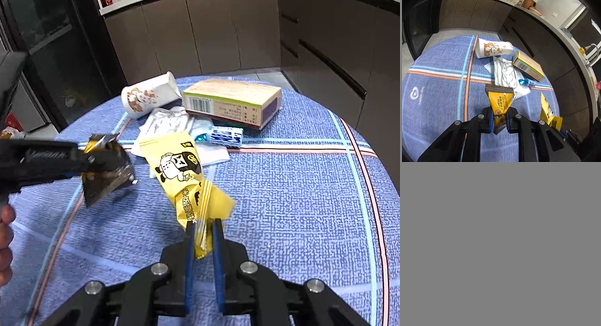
### Which object, the yellow cartoon wrapper near (181, 170) or the spot at pixel (106, 262), has more distance to the camera?
The spot at pixel (106, 262).

### camera to the spot at pixel (206, 203) distance pls
13 cm.

### Which one is closer to the lens, the spot at pixel (308, 141) or the spot at pixel (77, 67), in this image?
The spot at pixel (308, 141).

### Does the spot at pixel (176, 314) fall at a range of less than 3.1 cm from the camera?
No.

### Compute the norm of the vector from the yellow cartoon wrapper near (181, 170) to the spot at pixel (206, 203).
3 cm.

### what depth is the spot at pixel (34, 99) at
159 cm.

### I'd like to know the distance between the spot at pixel (176, 314) and the spot at pixel (308, 141).
23 cm.

### Camera distance of the spot at pixel (124, 137)?
31 cm.

